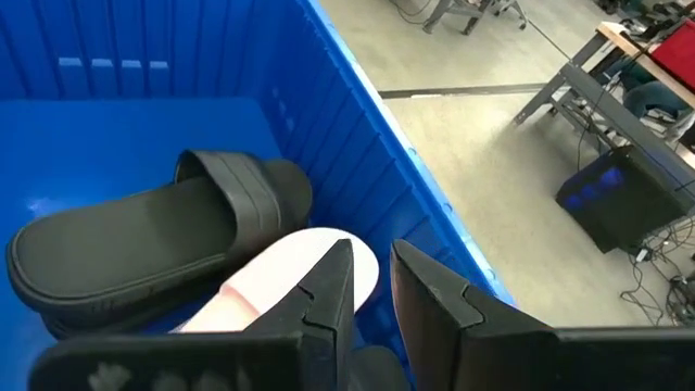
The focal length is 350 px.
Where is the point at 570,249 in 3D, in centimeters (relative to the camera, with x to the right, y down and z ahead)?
(139.6, 35.6, 218.3)

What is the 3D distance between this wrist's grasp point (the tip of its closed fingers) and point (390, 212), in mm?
223

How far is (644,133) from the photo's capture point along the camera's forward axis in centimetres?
216.7

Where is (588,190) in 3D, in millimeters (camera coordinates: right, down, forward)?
(1558, -9, 2260)

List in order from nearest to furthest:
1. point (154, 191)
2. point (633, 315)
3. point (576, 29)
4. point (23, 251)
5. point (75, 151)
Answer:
1. point (23, 251)
2. point (154, 191)
3. point (75, 151)
4. point (633, 315)
5. point (576, 29)

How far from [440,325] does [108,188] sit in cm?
42.8

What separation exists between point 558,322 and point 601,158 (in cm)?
108.6

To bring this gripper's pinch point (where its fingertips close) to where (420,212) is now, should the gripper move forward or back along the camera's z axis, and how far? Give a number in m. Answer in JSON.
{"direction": "forward", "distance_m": 0.188}

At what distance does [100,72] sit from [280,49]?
0.731 ft

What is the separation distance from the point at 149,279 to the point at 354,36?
2783 millimetres

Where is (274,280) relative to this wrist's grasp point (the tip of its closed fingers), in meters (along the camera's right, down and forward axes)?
(-0.068, 0.053, 0.176)

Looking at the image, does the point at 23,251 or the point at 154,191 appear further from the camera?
the point at 154,191

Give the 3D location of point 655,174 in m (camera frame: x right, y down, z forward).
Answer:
(1.773, -0.101, 2.009)

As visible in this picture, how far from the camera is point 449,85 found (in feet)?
9.295

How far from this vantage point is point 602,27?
229.4cm

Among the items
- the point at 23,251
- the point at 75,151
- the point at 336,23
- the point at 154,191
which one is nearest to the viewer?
the point at 23,251

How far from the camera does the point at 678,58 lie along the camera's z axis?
1.973 metres

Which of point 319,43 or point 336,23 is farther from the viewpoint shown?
point 336,23

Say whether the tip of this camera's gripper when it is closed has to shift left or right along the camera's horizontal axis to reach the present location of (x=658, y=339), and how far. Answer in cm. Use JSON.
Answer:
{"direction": "right", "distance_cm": 2.1}

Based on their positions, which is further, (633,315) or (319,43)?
(633,315)

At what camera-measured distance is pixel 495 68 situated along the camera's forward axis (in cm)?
339.3

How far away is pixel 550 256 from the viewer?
207.1cm

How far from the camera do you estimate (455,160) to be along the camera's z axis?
229.1cm

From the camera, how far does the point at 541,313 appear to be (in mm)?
1783

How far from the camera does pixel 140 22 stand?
0.407 metres

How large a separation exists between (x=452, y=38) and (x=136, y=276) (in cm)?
372.2

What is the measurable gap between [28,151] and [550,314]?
6.878 ft
